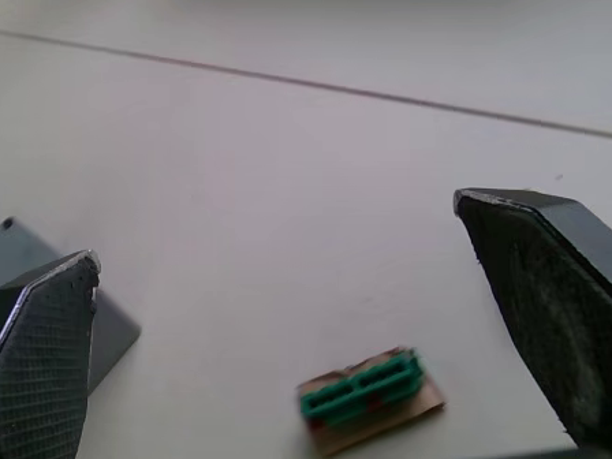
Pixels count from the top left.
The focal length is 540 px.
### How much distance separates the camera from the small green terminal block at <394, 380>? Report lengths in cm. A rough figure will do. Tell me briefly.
About 18 cm.

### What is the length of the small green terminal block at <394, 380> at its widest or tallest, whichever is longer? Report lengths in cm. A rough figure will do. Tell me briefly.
Somewhere around 4 cm.

